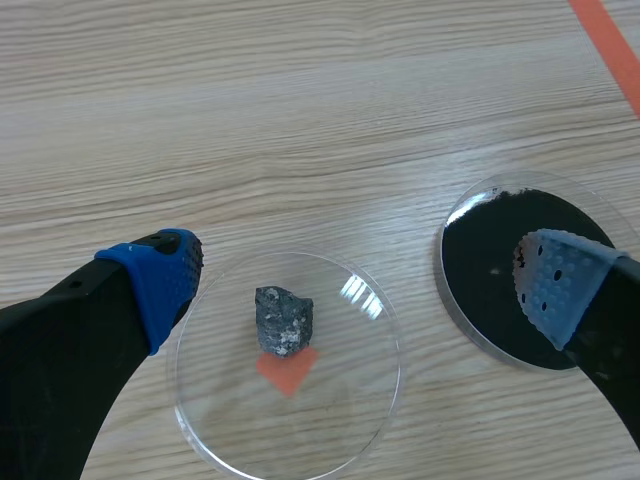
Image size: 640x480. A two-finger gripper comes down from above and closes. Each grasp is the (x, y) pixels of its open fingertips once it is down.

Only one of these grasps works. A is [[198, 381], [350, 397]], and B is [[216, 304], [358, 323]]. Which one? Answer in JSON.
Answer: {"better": "B", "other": "misses"}

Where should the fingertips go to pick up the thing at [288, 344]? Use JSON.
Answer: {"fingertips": [[232, 324], [338, 328]]}

